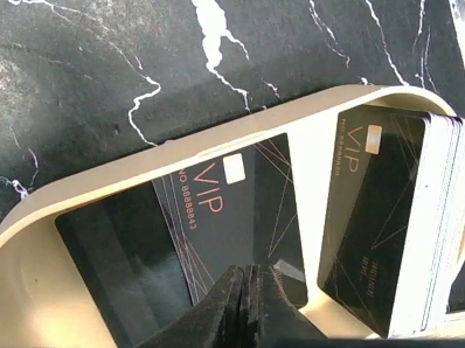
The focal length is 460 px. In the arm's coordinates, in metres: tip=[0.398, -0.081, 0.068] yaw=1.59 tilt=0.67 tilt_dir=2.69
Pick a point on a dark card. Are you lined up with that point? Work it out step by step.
Dark card: pixel (379, 138)
Where the gripper would land if it went straight down: (209, 232)
Offset right in the picture: about 0.062 m
Offset up in the picture: about 0.040 m
Picture right, in the arm's axes = (cos(yaw), sin(yaw)) = (cos(1.59), sin(1.59)) = (-0.019, 1.000)
Picture up, in the arm's axes = (-sin(yaw), cos(yaw)) = (-1.000, -0.019)
Move = offset right * picture right + offset up * picture up = 0.062 * (-0.019, 1.000) + 0.040 * (-1.000, -0.019) = (-0.041, 0.061) m
New position = tip + move = (0.398, -0.081) + (-0.041, 0.061) = (0.357, -0.020) m
Distance to move = sqrt((-0.041)^2 + 0.061^2) = 0.073 m
Lined up (within 0.02 m)? 0.073 >= 0.02, so no
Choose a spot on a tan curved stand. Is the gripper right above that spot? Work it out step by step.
Tan curved stand: pixel (28, 299)
Where the gripper would land if it went straight down: (209, 232)
Offset right in the picture: about -0.069 m
Offset up in the picture: about -0.019 m
Picture right, in the arm's axes = (cos(yaw), sin(yaw)) = (cos(1.59), sin(1.59)) = (-0.019, 1.000)
Picture up, in the arm's axes = (-sin(yaw), cos(yaw)) = (-1.000, -0.019)
Move = offset right * picture right + offset up * picture up = -0.069 * (-0.019, 1.000) + (-0.019) * (-1.000, -0.019) = (0.020, -0.069) m
New position = tip + move = (0.398, -0.081) + (0.020, -0.069) = (0.418, -0.150) m
Distance to move = sqrt(0.020^2 + (-0.069)^2) = 0.072 m
Lined up (within 0.02 m)? 0.072 >= 0.02, so no
